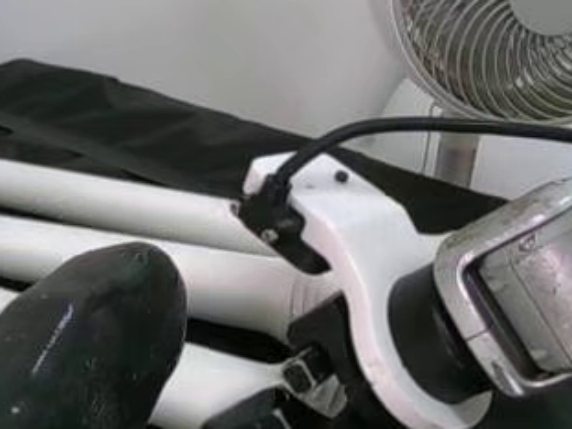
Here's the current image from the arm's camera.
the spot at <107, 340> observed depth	78 millimeters.
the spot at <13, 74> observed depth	653 millimeters.
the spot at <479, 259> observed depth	243 millimeters.
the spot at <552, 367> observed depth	238 millimeters.
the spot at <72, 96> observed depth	623 millimeters.
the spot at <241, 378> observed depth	315 millimeters.
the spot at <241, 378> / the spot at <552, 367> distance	132 millimeters.
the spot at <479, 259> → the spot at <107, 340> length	184 millimeters.
